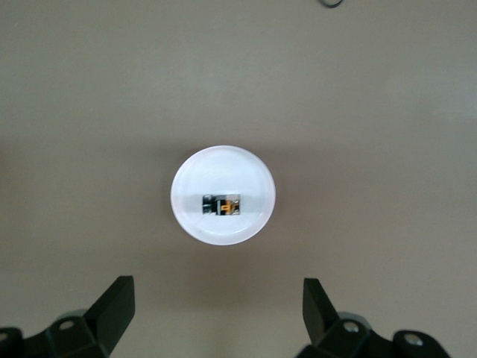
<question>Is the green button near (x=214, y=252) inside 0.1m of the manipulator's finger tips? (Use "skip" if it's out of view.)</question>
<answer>skip</answer>
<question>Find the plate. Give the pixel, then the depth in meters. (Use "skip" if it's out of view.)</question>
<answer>(x=224, y=166), 0.514m</answer>
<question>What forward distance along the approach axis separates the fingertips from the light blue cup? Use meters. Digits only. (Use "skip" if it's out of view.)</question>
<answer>skip</answer>
